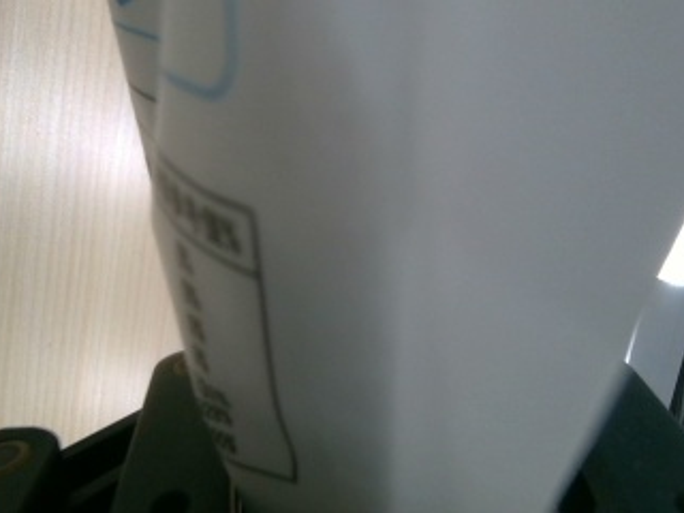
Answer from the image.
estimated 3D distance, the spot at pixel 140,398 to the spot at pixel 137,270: 4.6 inches
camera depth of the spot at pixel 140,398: 14.2 inches
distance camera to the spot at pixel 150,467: 2.4 inches
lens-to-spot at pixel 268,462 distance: 2.4 inches
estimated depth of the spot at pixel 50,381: 9.0 inches
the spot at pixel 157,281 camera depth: 13.9 inches
